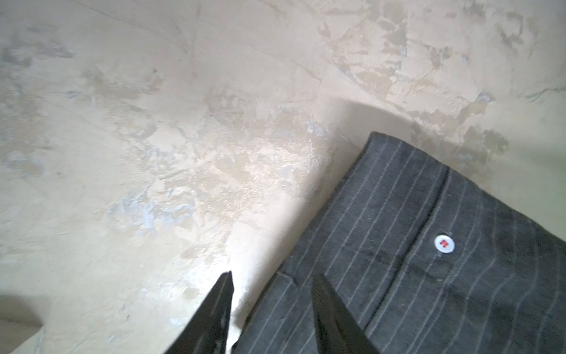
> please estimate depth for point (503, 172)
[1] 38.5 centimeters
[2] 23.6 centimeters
[2]
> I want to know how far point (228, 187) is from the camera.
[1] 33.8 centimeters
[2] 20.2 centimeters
[2]
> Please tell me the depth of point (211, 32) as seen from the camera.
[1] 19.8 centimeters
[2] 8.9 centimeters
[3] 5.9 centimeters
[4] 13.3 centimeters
[1]
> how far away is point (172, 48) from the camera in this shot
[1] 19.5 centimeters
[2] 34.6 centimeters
[1]
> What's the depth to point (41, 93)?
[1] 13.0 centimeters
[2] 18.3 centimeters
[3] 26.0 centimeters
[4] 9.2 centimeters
[2]
